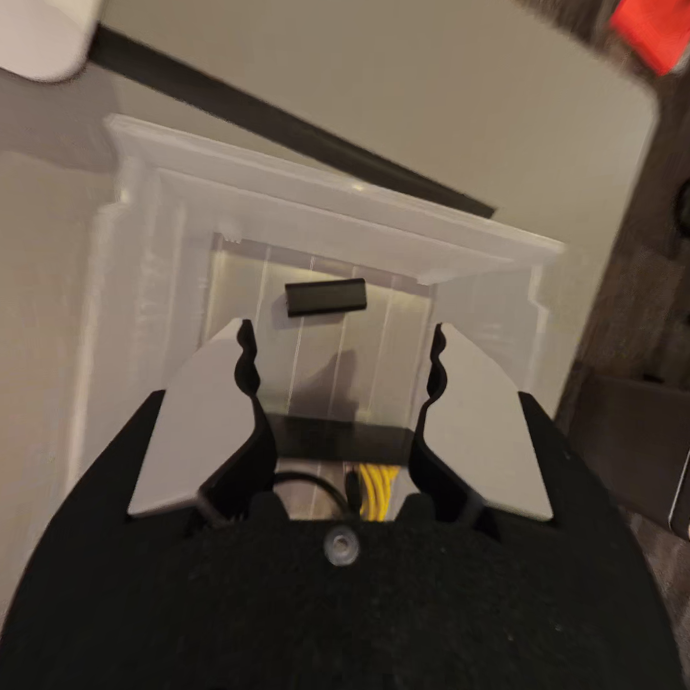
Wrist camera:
How far does the camera sit from the surface at x=604, y=368, in cm? Tell me briefly.
Around 114.5 cm.
How far does the camera sit from the surface at x=317, y=237, in cm? Tell me briefly.
Around 19.1 cm.
How far does the camera sit from the surface at x=482, y=429, in cm? Tell me briefly.
Around 7.5 cm.
How far does the camera sit from the surface at x=143, y=443, in cm? Tell me briefly.
Around 7.0 cm.
